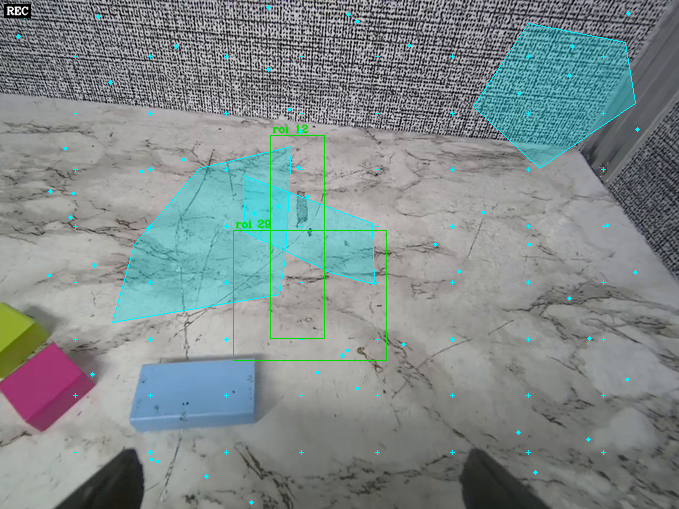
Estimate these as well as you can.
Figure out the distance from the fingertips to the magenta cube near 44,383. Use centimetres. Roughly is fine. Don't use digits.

Fifteen centimetres.

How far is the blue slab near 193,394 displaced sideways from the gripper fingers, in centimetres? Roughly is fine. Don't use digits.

Five centimetres to the left.

